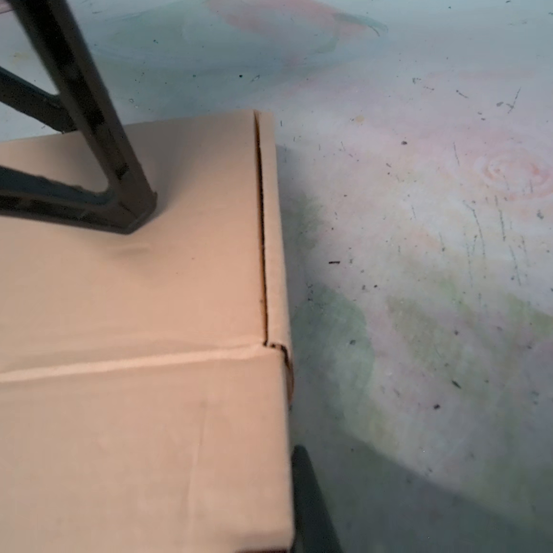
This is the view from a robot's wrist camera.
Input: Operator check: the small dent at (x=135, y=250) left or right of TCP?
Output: Left.
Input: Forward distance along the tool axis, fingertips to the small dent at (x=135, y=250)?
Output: 0.032 m.
